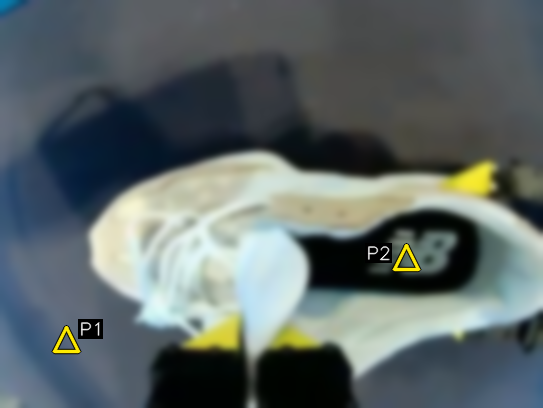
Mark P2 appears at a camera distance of 7.2 in.
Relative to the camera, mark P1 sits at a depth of 10.7 in.
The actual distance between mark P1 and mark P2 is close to 14.1 in.
